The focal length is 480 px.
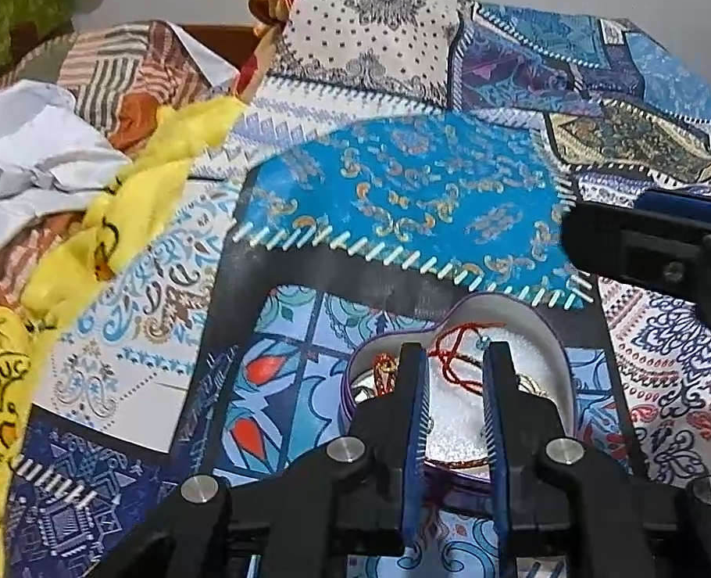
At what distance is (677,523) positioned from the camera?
5.7cm

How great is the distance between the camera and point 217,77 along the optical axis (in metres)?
0.833

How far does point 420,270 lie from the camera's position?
26.0cm

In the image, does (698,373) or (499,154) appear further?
(499,154)

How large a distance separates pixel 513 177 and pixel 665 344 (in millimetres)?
168

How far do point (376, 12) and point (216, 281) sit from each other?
438mm

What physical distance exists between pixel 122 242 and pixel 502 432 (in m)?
0.337

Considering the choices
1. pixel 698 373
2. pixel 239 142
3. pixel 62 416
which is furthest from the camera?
pixel 239 142

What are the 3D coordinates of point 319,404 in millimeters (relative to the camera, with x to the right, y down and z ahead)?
(-17, 52, 213)

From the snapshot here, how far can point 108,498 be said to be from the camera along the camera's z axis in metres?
0.205

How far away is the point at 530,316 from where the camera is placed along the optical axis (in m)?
0.214

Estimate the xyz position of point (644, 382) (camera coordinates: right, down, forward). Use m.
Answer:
(0.153, 0.055, 0.224)

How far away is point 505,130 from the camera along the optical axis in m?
0.439

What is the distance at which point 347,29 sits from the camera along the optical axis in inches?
20.67

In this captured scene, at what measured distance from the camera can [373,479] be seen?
8.0 centimetres

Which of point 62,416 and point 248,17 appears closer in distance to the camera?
point 62,416

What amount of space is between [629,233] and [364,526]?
85 millimetres

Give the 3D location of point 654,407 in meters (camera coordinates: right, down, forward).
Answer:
(0.147, 0.064, 0.204)

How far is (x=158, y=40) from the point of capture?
0.790m

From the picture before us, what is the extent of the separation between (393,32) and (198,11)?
1.126m

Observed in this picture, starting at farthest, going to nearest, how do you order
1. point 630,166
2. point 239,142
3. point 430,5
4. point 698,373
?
point 430,5 > point 239,142 > point 630,166 > point 698,373

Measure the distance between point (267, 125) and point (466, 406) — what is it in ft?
1.299

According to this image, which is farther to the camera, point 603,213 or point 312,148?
point 312,148
